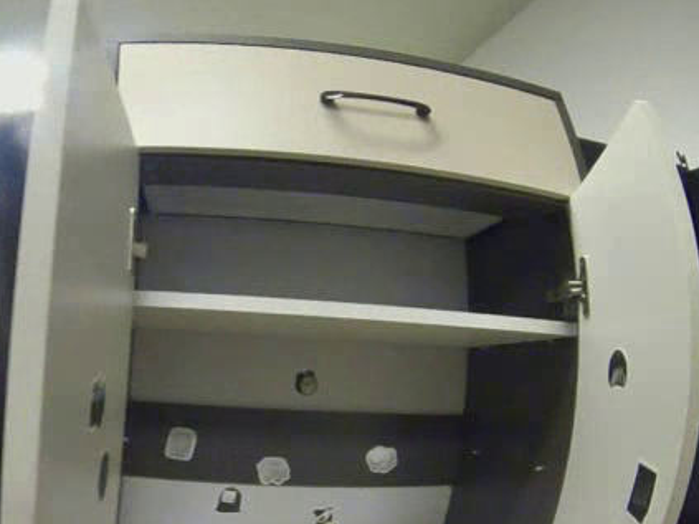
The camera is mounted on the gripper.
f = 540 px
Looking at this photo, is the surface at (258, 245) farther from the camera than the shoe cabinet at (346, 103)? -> Yes
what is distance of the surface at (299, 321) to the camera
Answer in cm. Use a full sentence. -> The z-distance from the camera to the surface at (299, 321) is 54.7 centimeters.
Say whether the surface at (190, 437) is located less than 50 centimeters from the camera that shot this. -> No
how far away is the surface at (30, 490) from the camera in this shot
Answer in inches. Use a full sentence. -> The z-distance from the camera to the surface at (30, 490) is 6.0 inches.
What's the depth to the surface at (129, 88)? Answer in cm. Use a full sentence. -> In camera coordinates, the surface at (129, 88) has a depth of 48.5 centimeters.
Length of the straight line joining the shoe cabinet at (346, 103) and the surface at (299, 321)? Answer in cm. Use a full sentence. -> In the real scene, the shoe cabinet at (346, 103) and the surface at (299, 321) are separated by 26.6 centimeters, point to point.
